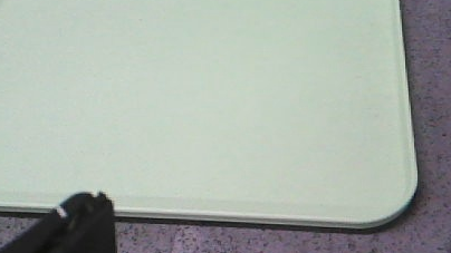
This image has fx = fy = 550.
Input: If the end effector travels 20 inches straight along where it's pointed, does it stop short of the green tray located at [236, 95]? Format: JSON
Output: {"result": false}
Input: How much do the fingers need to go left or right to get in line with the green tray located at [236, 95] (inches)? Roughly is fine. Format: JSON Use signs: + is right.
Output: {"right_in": -1}
